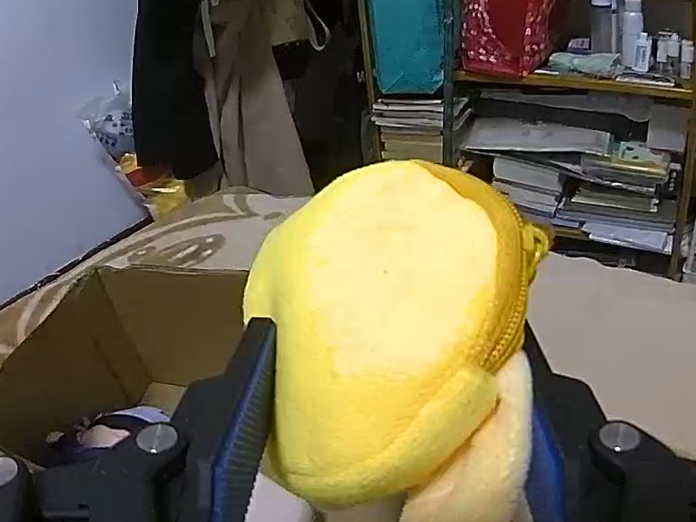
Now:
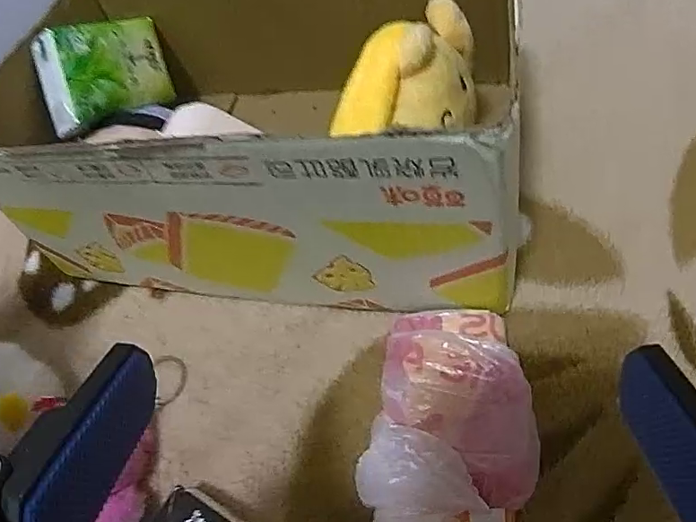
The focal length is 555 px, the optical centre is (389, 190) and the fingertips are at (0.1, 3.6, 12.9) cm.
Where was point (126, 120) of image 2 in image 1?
[114, 422]
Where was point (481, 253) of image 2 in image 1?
out of view
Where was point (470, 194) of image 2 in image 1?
out of view
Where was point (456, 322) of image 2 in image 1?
out of view
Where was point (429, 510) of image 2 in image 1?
out of view
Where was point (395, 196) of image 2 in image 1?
out of view
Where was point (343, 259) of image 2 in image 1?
out of view
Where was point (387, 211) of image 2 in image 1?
out of view
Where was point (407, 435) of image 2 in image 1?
out of view
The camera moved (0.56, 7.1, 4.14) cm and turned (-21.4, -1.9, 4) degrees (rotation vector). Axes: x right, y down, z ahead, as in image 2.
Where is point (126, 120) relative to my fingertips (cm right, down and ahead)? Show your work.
Match in image 1: (114, 422)
Lens distortion: too large to triangulate
Depth: about 26.0 cm
Right of the camera: about -13.4 cm
Down from the camera: about -3.6 cm
Offset = (right, down, depth) - fingertips = (-13.4, -3.6, 26.0) - (0.1, 3.6, 12.9) = (-13.5, -7.2, 13.1) cm
Is that point where the fingertips would close? no
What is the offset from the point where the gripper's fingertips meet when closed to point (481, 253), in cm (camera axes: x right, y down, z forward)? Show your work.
Match in image 1: out of view, so can't triangulate
Depth: about 18.5 cm
Right of the camera = (x - centre x) * depth / focal length = (481 - 389) * 18.5 / 555 = 3.1 cm
Down from the camera = (y - centre y) * depth / focal length = (253 - 190) * 18.5 / 555 = 2.1 cm
Offset = (right, down, depth) - fingertips = (3.1, 2.1, 18.5) - (0.1, 3.6, 12.9) = (3.0, -1.5, 5.6) cm
Is that point where the fingertips would close? no
